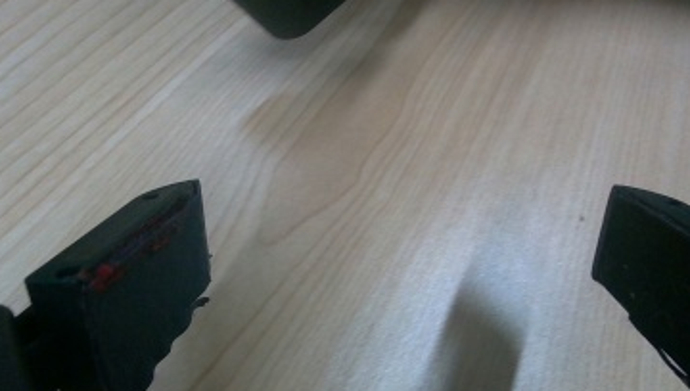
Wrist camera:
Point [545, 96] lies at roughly 155 millimetres from the camera.
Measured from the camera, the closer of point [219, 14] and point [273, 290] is point [273, 290].
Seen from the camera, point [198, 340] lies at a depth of 101 millimetres.
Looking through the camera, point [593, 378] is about 109 millimetres away.
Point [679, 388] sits 110 millimetres from the camera.
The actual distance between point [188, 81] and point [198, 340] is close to 81 millimetres.
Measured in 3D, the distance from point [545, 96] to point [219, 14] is 126 millimetres.
